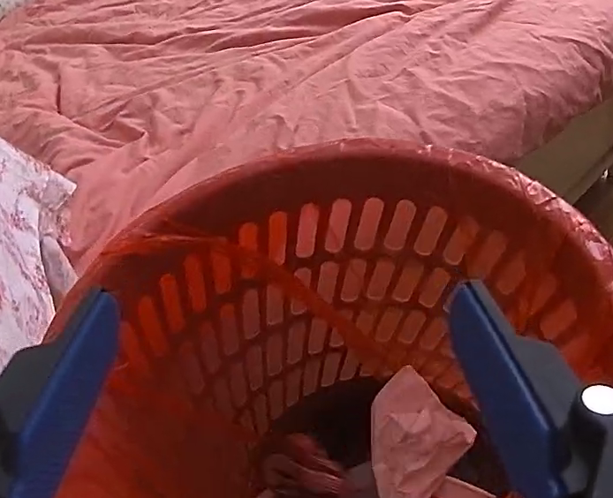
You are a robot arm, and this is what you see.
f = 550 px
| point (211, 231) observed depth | 307 mm |
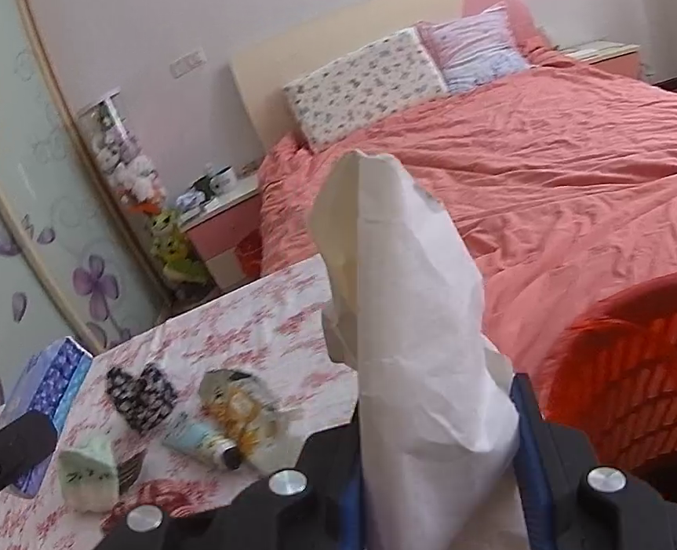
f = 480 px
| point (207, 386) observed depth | 425 mm |
